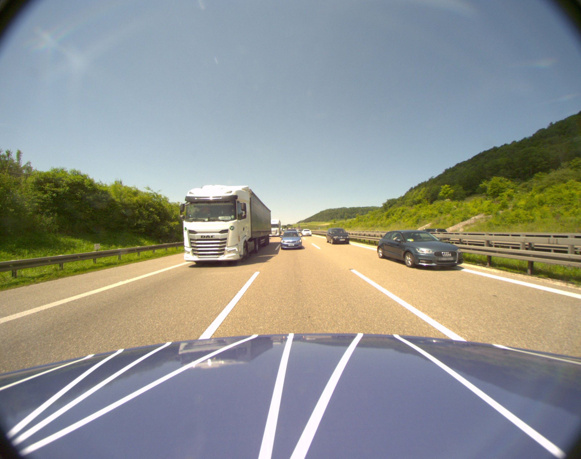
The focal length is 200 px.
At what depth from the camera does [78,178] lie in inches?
516

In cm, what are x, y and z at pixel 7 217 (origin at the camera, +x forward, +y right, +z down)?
(932, -1298, -66)

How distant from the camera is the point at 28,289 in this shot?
6.36 m

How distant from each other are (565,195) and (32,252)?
169 ft

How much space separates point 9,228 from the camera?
31.6 feet

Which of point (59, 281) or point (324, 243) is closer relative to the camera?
point (59, 281)

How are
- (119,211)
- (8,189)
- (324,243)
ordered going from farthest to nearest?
(324,243) > (119,211) > (8,189)

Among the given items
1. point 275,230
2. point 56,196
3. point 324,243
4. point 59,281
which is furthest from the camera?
point 275,230

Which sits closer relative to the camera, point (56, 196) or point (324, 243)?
point (56, 196)

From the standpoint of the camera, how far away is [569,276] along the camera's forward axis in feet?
19.4

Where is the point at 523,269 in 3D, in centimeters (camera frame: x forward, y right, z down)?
(686, 781, 126)

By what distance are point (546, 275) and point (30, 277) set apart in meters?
17.0

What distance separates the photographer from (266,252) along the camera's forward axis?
1560cm

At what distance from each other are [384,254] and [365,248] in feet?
23.1

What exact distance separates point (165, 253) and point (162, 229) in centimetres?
562

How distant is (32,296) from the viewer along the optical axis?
566 cm

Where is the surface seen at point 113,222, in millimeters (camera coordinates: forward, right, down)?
(15617, -13659, -725)

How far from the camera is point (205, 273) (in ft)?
26.7

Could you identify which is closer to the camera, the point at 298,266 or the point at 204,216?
the point at 298,266

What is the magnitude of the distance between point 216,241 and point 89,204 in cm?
1167

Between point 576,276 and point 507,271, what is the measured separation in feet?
5.02

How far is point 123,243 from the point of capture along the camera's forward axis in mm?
14863

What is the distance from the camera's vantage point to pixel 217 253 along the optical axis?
344 inches
